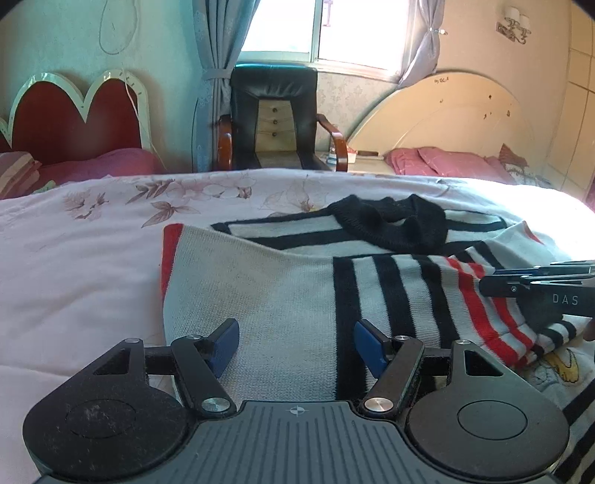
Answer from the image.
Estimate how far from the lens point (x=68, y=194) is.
301 millimetres
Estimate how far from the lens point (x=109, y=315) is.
178 millimetres
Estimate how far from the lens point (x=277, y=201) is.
322 millimetres
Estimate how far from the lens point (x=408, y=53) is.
1227 millimetres
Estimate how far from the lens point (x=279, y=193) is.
334 millimetres
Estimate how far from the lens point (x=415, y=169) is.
1453 millimetres
